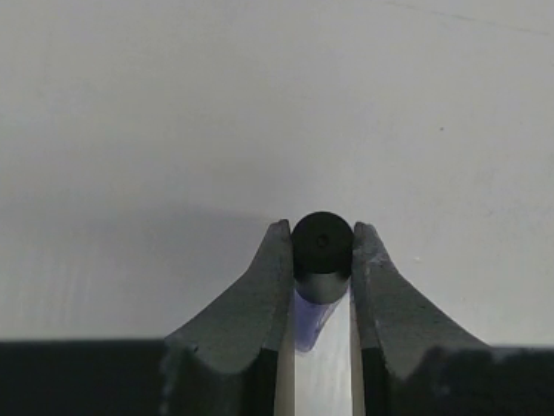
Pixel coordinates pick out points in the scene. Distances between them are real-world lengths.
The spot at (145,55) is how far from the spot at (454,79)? 140 mm
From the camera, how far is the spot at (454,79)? 263 mm
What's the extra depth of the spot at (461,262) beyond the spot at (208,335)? 166 mm
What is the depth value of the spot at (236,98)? 255 mm
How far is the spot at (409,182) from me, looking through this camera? 253 mm
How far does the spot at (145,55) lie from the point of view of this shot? 256 mm
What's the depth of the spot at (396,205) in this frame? 252 mm
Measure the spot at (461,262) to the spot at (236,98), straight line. 122 mm
